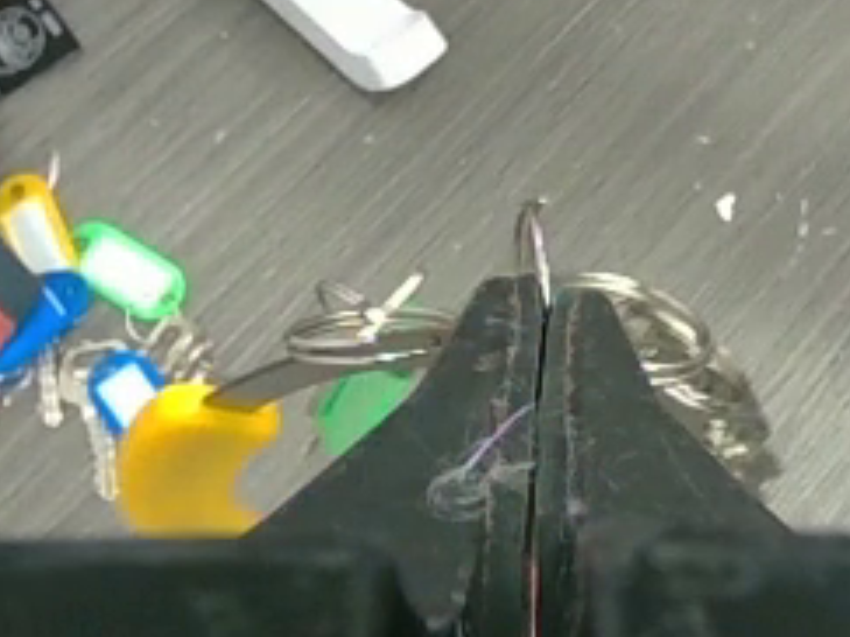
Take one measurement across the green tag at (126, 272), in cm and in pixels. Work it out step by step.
Physical span ≈ 4.3 cm
Edge pixels: (78, 244), (180, 305)
Span in the image = √((180 − 78)² + (305 − 244)²) = 119 px
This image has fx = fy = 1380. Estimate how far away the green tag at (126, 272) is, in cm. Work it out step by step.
Distance from the camera = focal length × physical span ÷ span in the image = 1380 × 4.3 ÷ 119 = 49.9 cm
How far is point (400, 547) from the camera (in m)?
0.078
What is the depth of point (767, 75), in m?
0.517
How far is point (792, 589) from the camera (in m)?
0.035
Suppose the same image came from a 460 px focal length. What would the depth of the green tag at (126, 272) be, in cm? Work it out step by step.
Distance from the camera = focal length × physical span ÷ span in the image = 460 × 4.3 ÷ 119 = 16.6 cm
